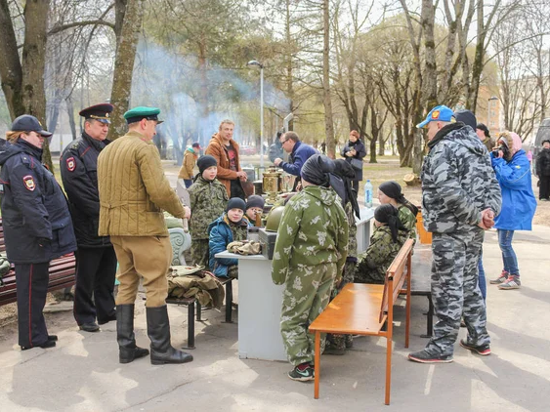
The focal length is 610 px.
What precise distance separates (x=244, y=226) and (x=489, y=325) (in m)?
2.68

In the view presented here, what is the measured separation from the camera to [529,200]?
7.37m

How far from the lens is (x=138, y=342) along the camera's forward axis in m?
5.52

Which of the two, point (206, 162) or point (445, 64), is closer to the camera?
point (206, 162)

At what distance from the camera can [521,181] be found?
7314mm

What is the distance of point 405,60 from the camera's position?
127 ft

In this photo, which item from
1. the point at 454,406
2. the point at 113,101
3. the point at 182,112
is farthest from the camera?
the point at 182,112

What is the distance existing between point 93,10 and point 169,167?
93.5ft

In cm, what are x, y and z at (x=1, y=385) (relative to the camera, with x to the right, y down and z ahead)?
(-205, 134, 453)

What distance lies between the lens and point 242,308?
510 centimetres

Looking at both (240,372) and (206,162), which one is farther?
(206,162)

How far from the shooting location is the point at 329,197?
14.7ft

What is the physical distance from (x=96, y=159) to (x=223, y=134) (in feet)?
8.49

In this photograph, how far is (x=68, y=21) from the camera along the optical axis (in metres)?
12.8

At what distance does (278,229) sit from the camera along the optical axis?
4.48m

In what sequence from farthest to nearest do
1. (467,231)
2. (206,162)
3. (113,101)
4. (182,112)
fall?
(182,112) → (113,101) → (206,162) → (467,231)

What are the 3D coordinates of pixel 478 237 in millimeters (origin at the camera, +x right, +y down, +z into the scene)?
(1651, 258, 4950)

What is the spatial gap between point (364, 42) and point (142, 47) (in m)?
24.5

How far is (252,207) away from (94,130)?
1997 millimetres

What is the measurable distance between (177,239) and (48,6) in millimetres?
4759

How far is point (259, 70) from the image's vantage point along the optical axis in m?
31.1

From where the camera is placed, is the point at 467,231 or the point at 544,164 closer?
the point at 467,231

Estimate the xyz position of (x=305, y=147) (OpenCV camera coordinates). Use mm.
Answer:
(372, -715, 7466)
